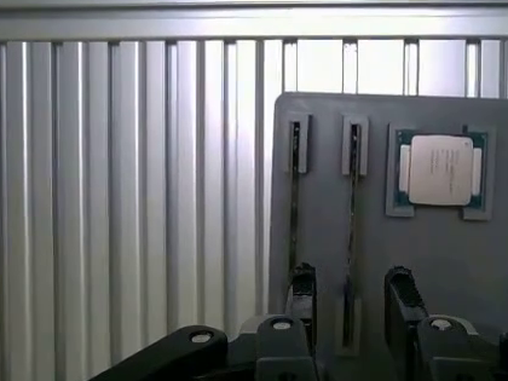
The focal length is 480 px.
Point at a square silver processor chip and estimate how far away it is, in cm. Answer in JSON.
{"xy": [442, 157], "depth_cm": 28.5}
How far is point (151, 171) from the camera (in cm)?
31.9
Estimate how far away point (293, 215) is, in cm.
30.2
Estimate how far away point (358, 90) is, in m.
0.308
